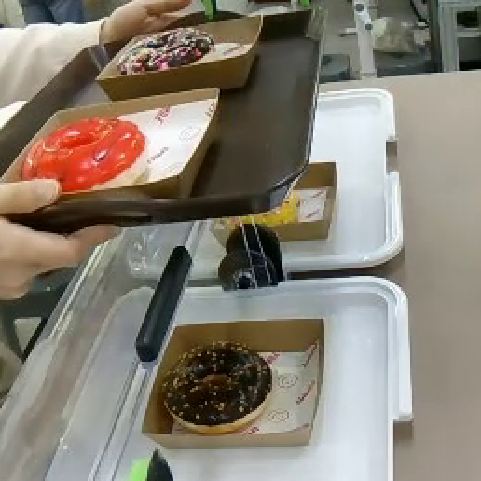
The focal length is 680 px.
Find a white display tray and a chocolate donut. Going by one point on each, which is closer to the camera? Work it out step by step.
White display tray: pixel (357, 120), depth ~ 97.5 cm
Chocolate donut: pixel (219, 386), depth ~ 55.5 cm
Depths: 55.5 < 97.5
Closer: chocolate donut
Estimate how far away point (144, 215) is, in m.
0.413
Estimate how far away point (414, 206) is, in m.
0.784
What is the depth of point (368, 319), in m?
0.623
